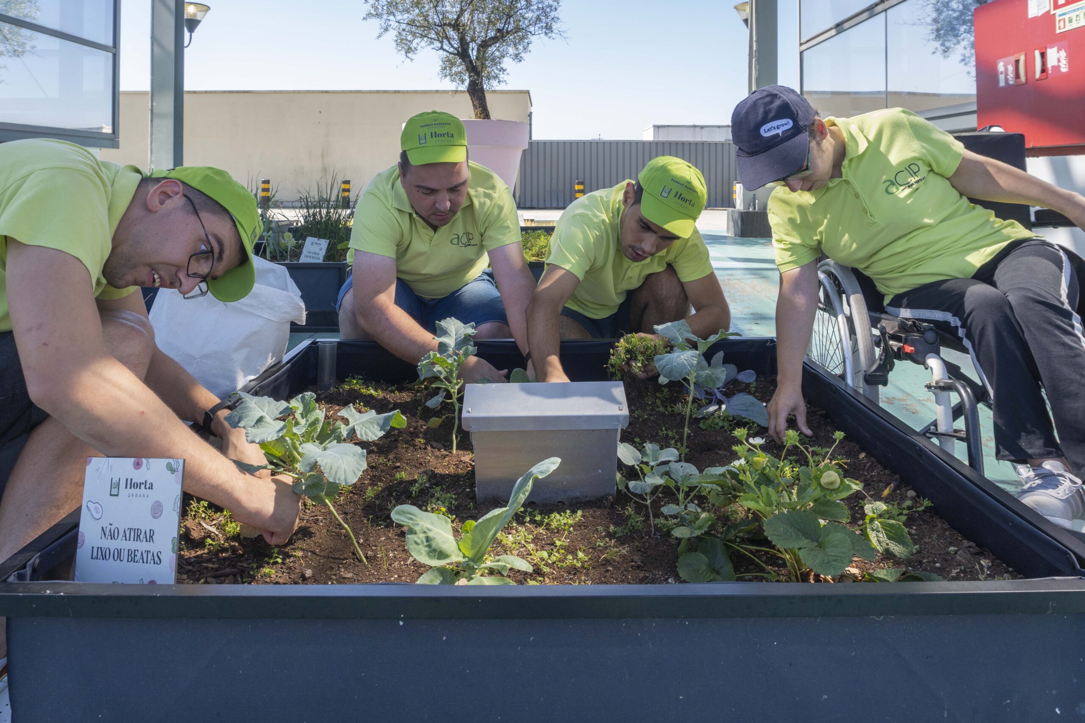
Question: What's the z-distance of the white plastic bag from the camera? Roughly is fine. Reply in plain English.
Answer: Looks like 2.3 m.

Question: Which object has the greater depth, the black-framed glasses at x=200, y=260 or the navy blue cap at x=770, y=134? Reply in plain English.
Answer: My answer is the navy blue cap.

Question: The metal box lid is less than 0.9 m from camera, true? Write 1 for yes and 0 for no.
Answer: 0

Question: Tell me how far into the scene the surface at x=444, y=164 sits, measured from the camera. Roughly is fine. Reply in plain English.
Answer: About 2.5 m from the camera.

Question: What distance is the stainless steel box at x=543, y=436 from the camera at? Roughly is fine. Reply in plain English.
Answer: The depth is 1.6 m.

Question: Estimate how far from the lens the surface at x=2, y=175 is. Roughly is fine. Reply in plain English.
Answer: It's roughly 1.4 m from the lens.

